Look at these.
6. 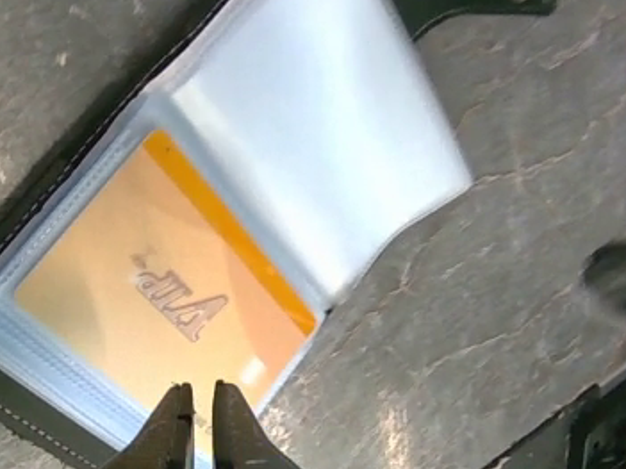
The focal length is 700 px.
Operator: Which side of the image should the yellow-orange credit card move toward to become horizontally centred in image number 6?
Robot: Right.
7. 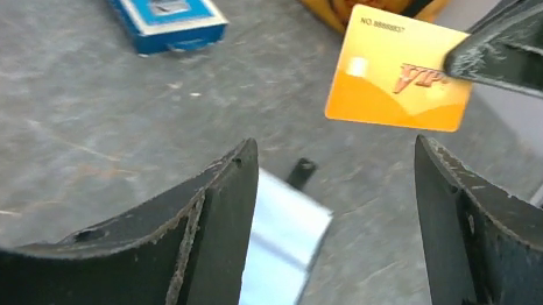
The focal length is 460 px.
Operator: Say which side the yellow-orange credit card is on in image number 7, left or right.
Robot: Right.
